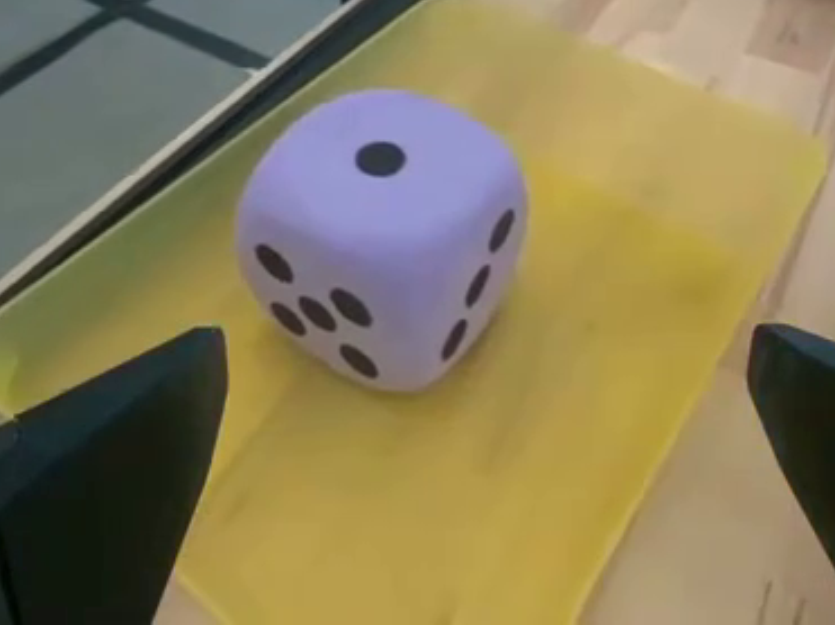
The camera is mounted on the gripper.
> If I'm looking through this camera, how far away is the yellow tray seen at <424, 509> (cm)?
Roughly 25.0 cm from the viewpoint.
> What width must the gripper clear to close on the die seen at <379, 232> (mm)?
About 101 mm.
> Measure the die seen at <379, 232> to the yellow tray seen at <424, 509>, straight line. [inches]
Approximately 3.9 in.
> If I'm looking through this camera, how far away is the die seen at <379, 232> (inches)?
That's 8.9 in.
